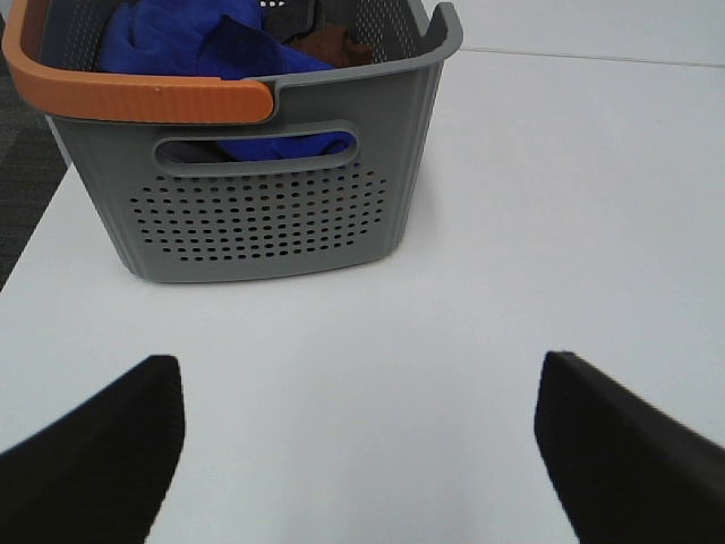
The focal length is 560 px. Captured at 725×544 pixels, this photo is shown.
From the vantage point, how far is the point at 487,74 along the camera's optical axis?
669 millimetres

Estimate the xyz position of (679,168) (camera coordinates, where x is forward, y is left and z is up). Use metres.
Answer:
(0.573, -0.324, 0.080)

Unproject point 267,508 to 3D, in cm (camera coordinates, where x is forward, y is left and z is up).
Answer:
(34.0, 5.6, -15.8)

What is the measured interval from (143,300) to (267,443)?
153 millimetres

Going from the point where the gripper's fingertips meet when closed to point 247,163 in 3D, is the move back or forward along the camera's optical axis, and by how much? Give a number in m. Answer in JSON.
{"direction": "forward", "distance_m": 0.225}

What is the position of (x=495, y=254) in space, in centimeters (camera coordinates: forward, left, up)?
(48.4, -11.7, -0.6)

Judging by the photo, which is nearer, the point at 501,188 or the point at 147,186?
the point at 147,186

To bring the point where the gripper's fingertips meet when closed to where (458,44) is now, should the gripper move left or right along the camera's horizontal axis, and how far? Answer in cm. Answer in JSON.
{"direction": "right", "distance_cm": 5.8}

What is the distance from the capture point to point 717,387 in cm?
41.1

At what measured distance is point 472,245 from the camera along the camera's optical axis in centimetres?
48.9

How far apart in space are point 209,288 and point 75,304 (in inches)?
3.87

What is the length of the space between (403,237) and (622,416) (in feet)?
1.320

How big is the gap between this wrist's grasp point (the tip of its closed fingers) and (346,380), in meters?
0.284

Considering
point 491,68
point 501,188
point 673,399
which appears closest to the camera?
point 673,399

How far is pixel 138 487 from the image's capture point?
9.8 cm

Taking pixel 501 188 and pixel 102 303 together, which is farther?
pixel 501 188

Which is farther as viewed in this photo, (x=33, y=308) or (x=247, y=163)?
(x=33, y=308)

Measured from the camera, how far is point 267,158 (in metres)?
0.356

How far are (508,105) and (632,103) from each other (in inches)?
5.76

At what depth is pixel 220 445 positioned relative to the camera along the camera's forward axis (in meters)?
0.363

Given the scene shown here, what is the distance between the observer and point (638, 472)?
0.084 metres

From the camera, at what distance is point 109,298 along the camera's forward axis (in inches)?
17.04

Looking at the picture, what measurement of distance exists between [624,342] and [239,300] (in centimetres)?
29.9

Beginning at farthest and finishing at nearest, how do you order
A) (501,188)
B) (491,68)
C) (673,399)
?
(491,68) > (501,188) > (673,399)

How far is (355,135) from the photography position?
34.3cm

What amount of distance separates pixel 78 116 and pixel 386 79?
0.550 feet

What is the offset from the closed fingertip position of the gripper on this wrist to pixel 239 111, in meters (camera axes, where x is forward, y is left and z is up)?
(0.182, 0.065, 0.105)
